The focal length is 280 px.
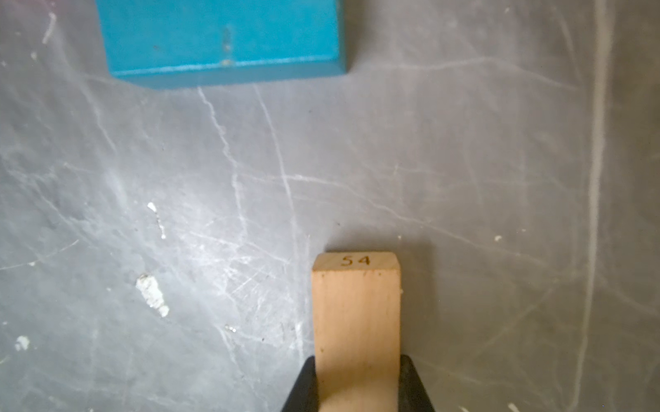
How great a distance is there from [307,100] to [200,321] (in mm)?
81

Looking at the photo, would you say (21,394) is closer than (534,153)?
No

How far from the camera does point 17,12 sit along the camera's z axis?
0.305ft

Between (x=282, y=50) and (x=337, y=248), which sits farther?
(x=337, y=248)

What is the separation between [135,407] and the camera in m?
0.112

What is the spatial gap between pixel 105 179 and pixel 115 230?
1.7 cm

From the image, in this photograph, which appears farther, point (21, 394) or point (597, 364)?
point (21, 394)

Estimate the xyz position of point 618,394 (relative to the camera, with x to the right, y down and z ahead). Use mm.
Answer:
(99, 60, 87)

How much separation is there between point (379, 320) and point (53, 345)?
0.414 ft

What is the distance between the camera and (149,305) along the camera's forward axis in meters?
0.103

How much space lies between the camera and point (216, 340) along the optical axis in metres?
0.102

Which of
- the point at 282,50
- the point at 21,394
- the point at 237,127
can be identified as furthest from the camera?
the point at 21,394

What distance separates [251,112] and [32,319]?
11.3cm

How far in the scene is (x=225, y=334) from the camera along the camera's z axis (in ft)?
0.333

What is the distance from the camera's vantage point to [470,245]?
8.6 cm

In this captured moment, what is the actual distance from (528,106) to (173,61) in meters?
0.098

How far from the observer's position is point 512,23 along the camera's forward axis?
7.5 centimetres

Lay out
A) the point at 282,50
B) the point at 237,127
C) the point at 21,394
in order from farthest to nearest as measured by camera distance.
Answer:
the point at 21,394 > the point at 237,127 > the point at 282,50

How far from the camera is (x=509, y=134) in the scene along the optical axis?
8.0 cm

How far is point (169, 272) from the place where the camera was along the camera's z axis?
100 millimetres

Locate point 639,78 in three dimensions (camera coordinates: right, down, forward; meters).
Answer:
(0.087, -0.034, 0.073)

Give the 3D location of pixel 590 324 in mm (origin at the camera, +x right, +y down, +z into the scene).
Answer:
(86, 36, 85)
